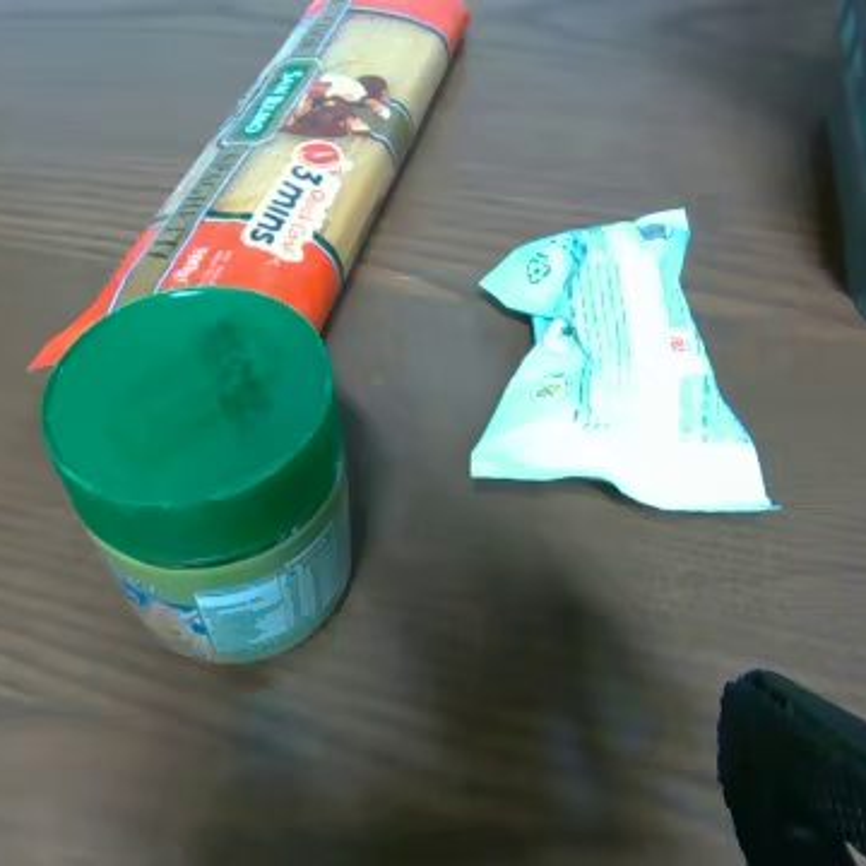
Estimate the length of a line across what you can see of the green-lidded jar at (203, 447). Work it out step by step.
Real size ≈ 9.7 cm
Edge pixels: (153, 296), (271, 652)
Size in the image = √((271 - 153)² + (652 - 296)²) = 375 px
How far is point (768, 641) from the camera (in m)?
0.214
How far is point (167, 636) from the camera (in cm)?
20.5
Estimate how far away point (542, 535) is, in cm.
23.9
